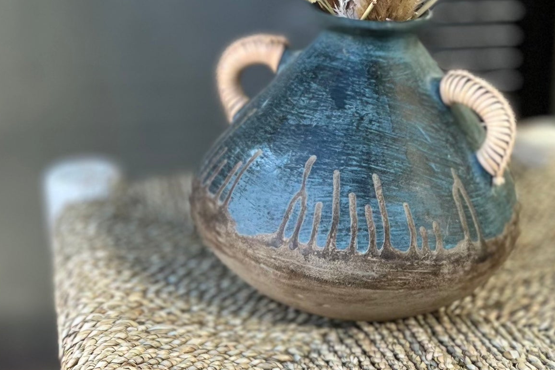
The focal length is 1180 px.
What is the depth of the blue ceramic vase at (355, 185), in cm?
62.4
